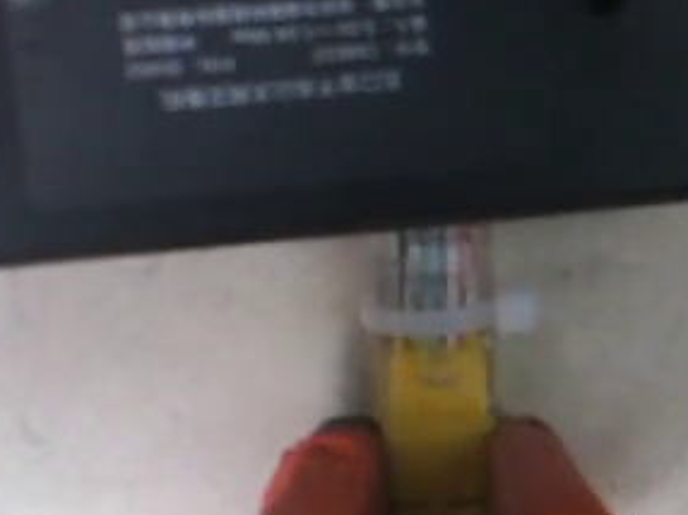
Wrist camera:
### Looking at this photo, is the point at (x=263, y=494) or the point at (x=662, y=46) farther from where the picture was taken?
The point at (x=263, y=494)

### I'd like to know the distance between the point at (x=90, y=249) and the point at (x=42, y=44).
1.7 centimetres

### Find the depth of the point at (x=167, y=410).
13.3 centimetres

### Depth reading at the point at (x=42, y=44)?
9.6 centimetres

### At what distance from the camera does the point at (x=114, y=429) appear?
13.4 centimetres

